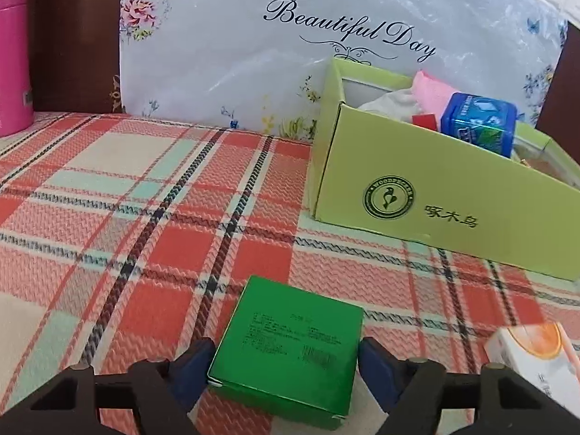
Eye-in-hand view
Would you mind estimating how wide the flat green box at (292, 345) is? Report lengths in inches. Answer: 2.3 inches
Which is closer to where the photo was taken from, the flowered plastic bag at (292, 34) or the carton at (457, 194)? Answer: the carton
How much distance lies between the carton at (457, 194) and the flowered plastic bag at (292, 34), point to point? Report lengths in inches. Answer: 8.7 inches
